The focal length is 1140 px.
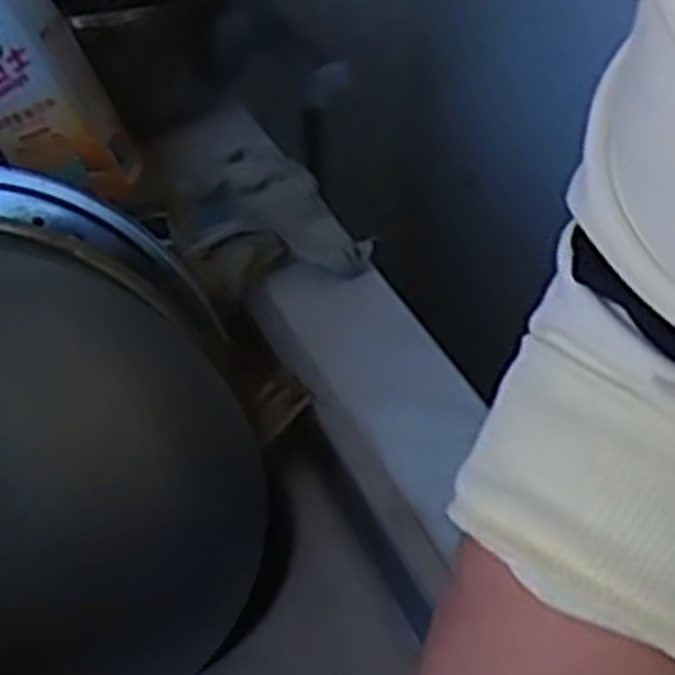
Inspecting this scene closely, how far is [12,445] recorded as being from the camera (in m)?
0.505

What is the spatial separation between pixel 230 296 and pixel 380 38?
1.156 ft

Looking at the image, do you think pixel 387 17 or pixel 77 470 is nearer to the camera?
pixel 77 470

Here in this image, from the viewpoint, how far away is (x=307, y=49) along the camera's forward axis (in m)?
0.893

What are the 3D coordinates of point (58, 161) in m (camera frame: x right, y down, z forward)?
(-0.170, -0.107, 0.687)

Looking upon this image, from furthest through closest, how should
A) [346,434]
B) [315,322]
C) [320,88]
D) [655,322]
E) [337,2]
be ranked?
[320,88]
[337,2]
[315,322]
[346,434]
[655,322]

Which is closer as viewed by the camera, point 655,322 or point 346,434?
point 655,322

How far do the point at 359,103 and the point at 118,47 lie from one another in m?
0.290

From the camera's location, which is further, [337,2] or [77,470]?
[337,2]

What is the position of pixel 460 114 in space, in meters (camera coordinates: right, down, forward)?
(0.108, -0.196, 1.002)

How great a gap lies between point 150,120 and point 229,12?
100 millimetres

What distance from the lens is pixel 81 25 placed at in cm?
70.3

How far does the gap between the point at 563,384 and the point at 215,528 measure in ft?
0.828

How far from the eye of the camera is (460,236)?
1.122m

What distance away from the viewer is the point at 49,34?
2.183 ft

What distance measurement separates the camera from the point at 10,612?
0.521m

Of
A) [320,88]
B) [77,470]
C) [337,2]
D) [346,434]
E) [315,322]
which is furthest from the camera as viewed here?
[320,88]

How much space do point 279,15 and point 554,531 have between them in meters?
0.617

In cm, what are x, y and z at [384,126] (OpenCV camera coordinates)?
(4.1, -18.5, 99.8)

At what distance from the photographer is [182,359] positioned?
55.7cm

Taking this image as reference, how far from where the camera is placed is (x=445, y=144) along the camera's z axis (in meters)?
1.033

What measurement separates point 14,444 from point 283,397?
0.134m

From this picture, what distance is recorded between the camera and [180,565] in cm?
53.4
